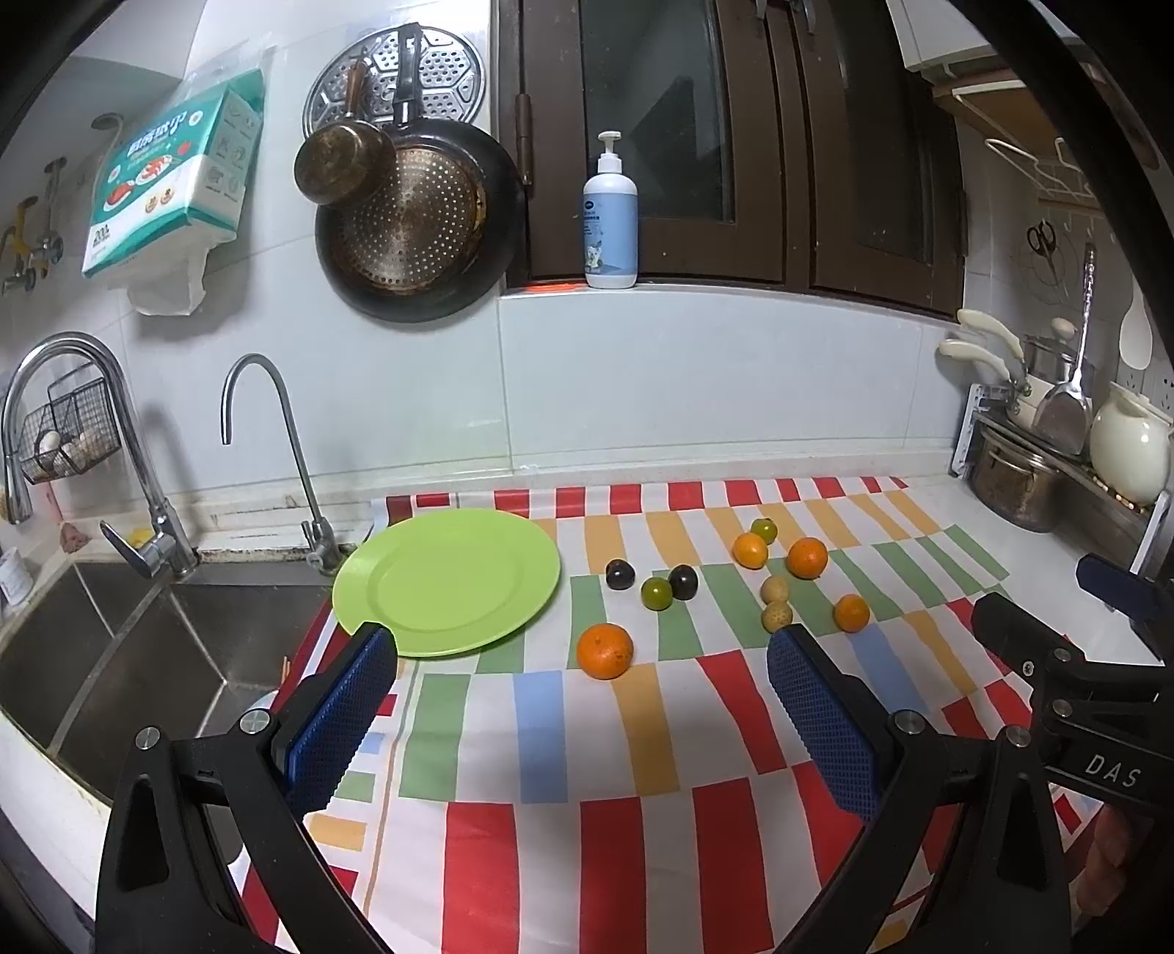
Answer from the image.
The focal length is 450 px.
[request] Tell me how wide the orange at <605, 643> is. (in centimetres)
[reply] 4.1 centimetres
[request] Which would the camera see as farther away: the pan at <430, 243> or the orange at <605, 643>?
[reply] the pan
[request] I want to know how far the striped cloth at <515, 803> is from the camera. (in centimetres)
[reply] 22.4 centimetres
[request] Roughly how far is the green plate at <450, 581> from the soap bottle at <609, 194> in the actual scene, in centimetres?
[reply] 43.1 centimetres
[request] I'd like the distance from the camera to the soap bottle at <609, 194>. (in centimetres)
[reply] 40.0 centimetres
